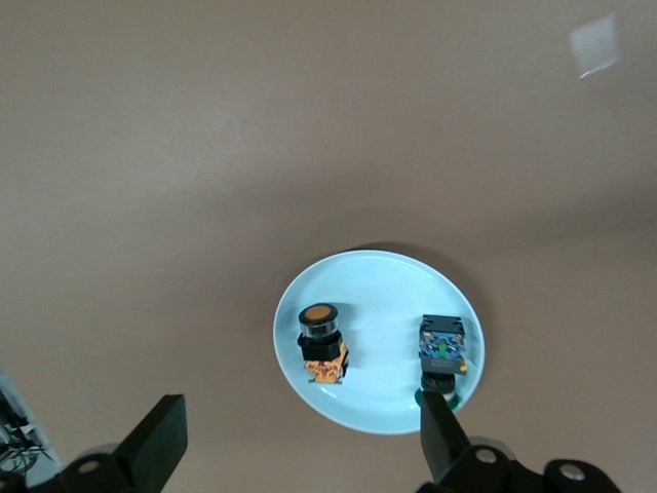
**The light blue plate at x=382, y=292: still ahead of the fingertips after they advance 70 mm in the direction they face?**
Yes

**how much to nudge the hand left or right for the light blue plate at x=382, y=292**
5.2 cm right

